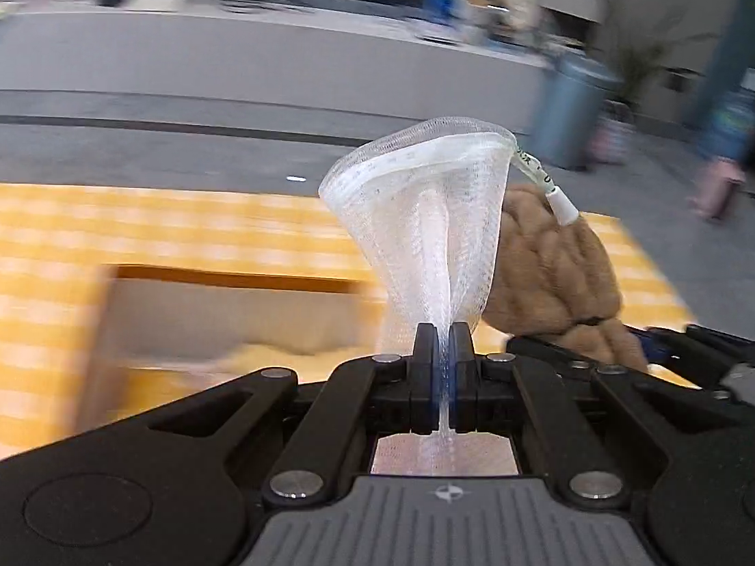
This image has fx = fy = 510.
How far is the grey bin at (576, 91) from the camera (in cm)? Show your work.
Physical span ≈ 21.4 cm
Opposite edges: (543, 100), (595, 123)
Span in pixels = √((595 - 543)² + (123 - 100)²) = 57 px
Distance from the camera = focal length · physical span / span in pixels = 510 · 21.4 / 57 = 191.5 cm
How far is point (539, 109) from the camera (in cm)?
193.8
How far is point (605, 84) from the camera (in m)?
1.731
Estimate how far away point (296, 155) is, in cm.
147.8
